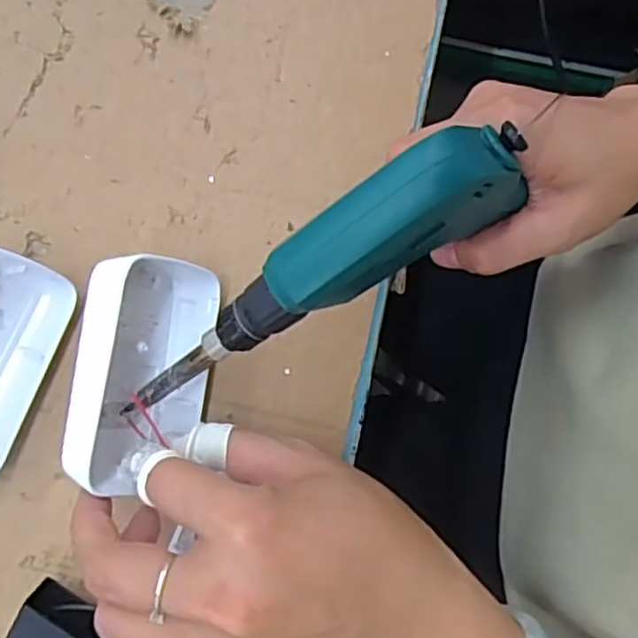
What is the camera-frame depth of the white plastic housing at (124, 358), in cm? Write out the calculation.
Edges: (159, 255), (119, 497)
Physical span across the view ≈ 10.6 cm
Span in pixels = sqrt((159 - 119)^2 + (497 - 255)^2) = 245 px
Focal length ≈ 700 px
Distance from the camera = focal length * physical span / span in pixels = 700 * 10.6 / 245 = 30.3 cm
